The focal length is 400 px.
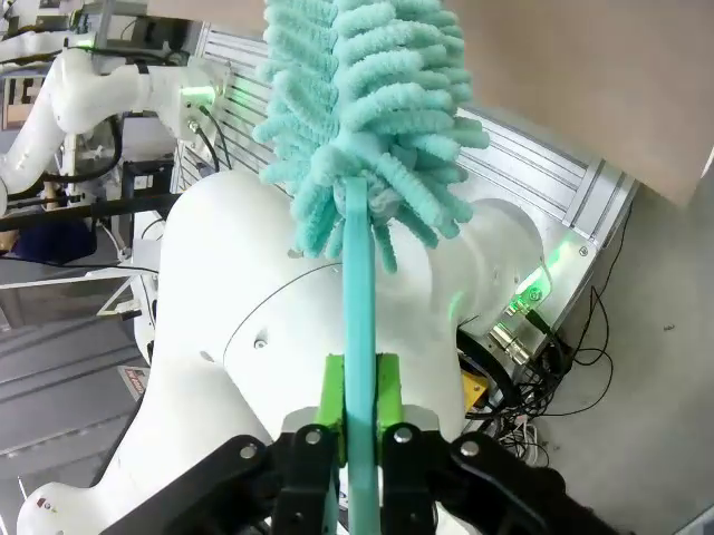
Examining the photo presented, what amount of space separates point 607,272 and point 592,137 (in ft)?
2.730

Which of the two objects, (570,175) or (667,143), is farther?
(570,175)

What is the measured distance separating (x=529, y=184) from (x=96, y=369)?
3551mm

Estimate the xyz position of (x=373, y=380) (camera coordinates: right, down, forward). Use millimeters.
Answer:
(5, 33, 123)

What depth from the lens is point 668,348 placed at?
88.2 centimetres

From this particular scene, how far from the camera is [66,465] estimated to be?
202.4cm

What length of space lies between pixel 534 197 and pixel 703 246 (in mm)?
753

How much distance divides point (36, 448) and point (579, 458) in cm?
316.9

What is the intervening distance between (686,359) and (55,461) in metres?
3.366

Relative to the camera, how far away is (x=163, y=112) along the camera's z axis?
2.651 feet

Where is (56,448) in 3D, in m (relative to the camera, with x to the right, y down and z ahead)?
(-2.116, 1.219, 2.094)

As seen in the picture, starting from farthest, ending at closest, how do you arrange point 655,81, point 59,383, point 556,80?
1. point 59,383
2. point 556,80
3. point 655,81

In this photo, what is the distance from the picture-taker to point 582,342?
3.393 ft

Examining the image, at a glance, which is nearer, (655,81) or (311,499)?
(311,499)

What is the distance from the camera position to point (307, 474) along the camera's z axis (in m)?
0.086

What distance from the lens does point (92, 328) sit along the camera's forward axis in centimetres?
330.1

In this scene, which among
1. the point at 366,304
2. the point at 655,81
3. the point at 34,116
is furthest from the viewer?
the point at 34,116

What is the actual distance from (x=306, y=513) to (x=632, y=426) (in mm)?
1294

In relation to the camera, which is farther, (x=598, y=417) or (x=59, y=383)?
(x=59, y=383)

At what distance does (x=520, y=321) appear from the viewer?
1.568 feet

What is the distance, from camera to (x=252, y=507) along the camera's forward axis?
9.2cm

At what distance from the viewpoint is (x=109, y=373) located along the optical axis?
2909mm

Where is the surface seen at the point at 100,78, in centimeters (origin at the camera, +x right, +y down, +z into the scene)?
(-52.2, -40.2, 63.8)
